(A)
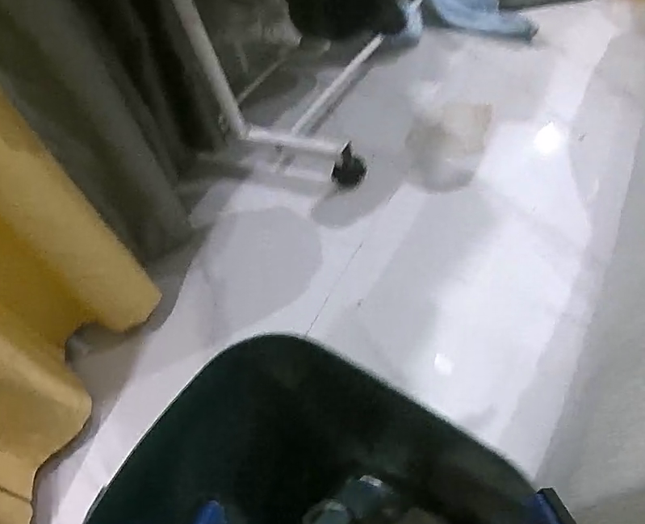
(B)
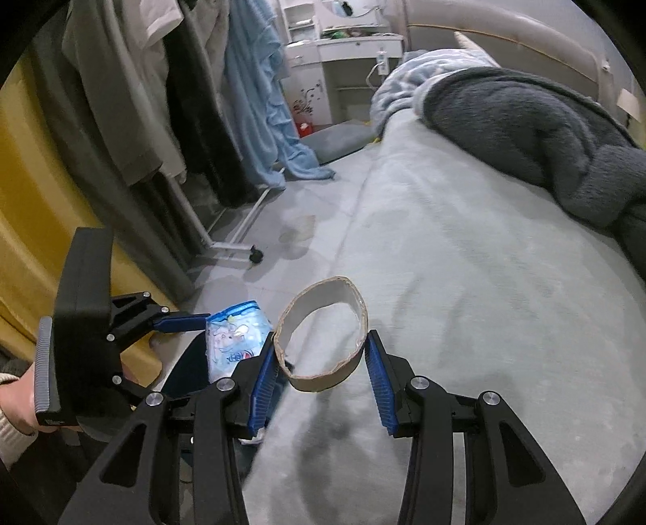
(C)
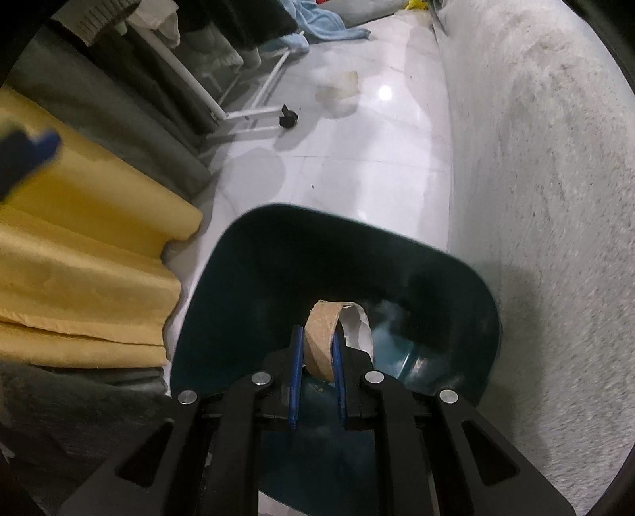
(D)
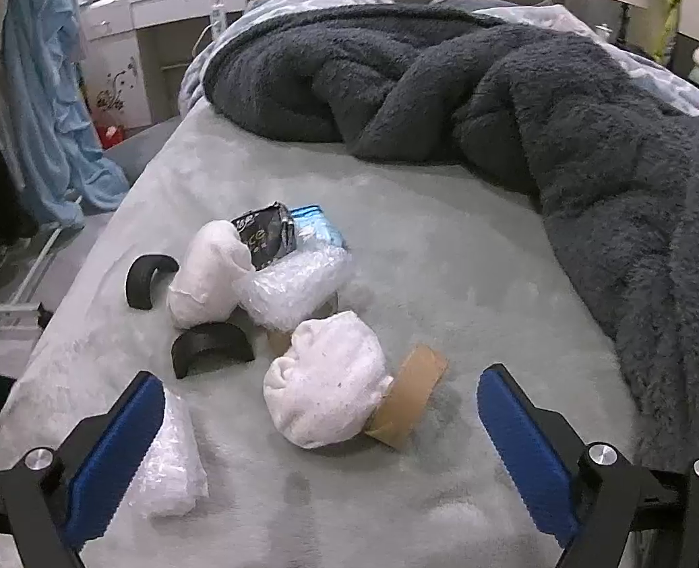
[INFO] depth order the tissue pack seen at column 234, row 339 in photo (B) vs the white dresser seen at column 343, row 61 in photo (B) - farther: white dresser
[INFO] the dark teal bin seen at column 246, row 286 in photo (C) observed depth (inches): 9.0
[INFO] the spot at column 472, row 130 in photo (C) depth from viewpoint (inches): 8.0
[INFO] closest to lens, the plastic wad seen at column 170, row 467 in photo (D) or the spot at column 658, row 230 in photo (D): plastic wad seen at column 170, row 467 in photo (D)
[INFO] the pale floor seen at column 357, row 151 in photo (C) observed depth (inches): 19.3
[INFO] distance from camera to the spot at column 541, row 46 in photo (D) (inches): 11.6
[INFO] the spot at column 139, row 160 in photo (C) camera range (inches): 15.2
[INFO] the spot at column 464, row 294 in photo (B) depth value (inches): 6.6
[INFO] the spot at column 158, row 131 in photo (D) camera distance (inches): 57.4
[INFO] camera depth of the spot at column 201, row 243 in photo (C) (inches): 22.1
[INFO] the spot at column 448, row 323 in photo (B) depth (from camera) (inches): 6.2
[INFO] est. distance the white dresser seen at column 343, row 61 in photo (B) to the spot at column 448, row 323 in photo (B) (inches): 65.3
